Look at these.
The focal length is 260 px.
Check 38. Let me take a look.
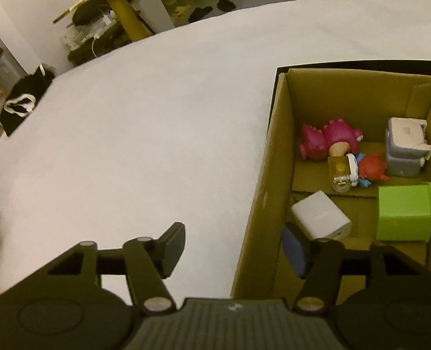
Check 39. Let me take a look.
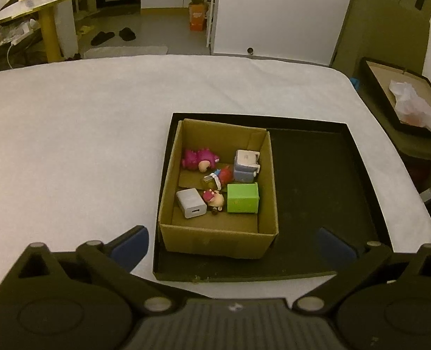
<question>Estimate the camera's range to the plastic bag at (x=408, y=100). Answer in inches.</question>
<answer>About 25.3 inches.</answer>
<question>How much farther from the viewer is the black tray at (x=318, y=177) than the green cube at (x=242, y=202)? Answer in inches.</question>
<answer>The black tray at (x=318, y=177) is 3.8 inches farther back.</answer>
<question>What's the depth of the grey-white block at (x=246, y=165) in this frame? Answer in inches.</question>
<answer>That's 16.9 inches.</answer>
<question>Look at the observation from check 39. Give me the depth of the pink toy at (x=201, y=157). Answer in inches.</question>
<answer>It's 17.6 inches away.</answer>
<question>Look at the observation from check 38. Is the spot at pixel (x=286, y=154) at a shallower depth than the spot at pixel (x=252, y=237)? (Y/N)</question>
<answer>N</answer>
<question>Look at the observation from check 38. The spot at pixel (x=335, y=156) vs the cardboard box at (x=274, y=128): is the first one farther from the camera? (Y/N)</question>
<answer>Y</answer>
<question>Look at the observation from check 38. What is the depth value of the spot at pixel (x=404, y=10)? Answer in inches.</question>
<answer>Depth: 14.5 inches.</answer>
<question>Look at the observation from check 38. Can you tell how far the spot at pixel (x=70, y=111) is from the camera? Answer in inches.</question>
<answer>Roughly 24.5 inches.</answer>
